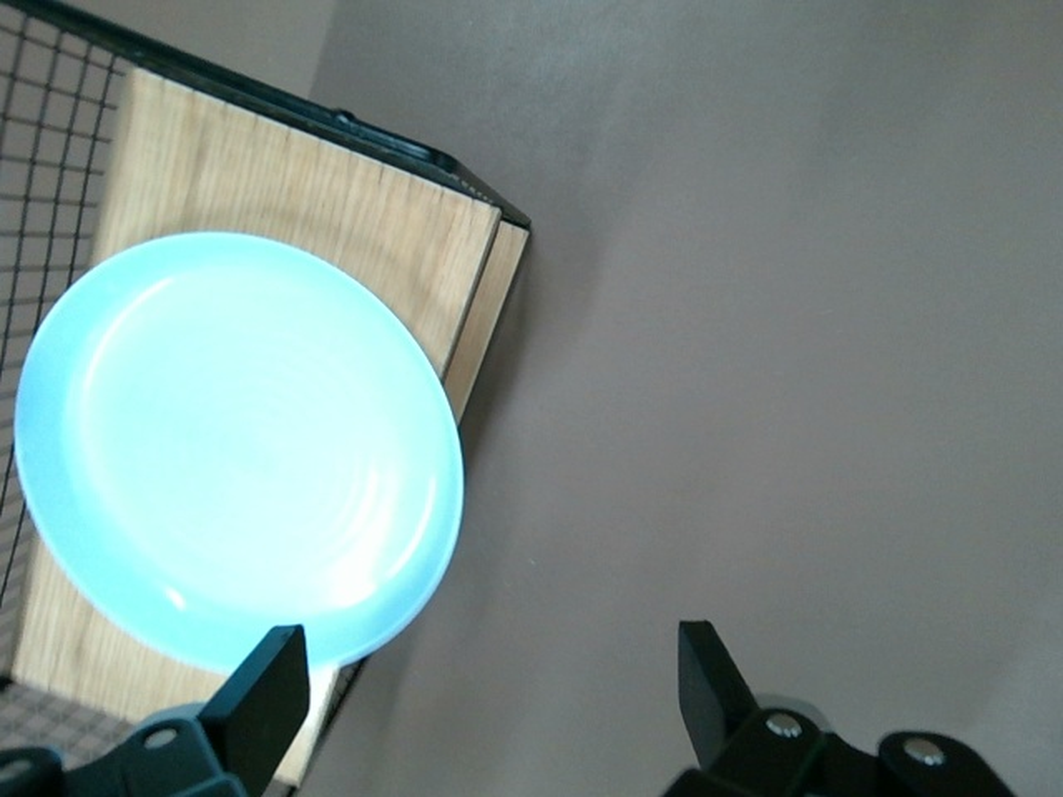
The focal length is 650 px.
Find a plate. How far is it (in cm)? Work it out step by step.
Pixel: (238, 449)
Opposite edges: (19, 463), (457, 437)
Apparent size = √((457 - 19)² + (463 - 437)²) = 439 px
Actual size ≈ 17.8 cm
Depth = focal length × actual size / apparent size = 650 × 17.8 / 439 = 26.4 cm
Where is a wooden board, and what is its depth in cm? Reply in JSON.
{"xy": [196, 165], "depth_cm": 24.8}
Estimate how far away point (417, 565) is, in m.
0.27
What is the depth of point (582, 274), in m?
0.40
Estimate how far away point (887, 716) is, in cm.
45.8
